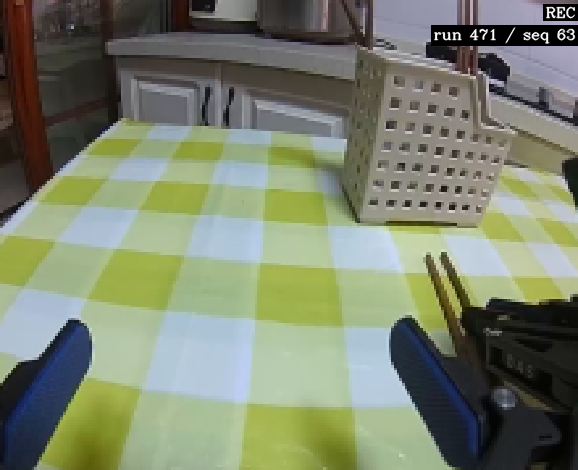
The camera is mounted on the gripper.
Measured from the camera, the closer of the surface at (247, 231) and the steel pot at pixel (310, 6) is the surface at (247, 231).
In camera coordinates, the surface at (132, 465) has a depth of 13 centimeters.
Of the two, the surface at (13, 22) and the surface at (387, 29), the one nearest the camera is the surface at (13, 22).
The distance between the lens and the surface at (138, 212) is 30 centimeters.
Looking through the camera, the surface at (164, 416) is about 16 centimeters away.
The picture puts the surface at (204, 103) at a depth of 84 centimeters.
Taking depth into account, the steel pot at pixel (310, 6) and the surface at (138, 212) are 76 centimeters apart.
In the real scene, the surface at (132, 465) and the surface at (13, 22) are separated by 106 centimeters, point to point.
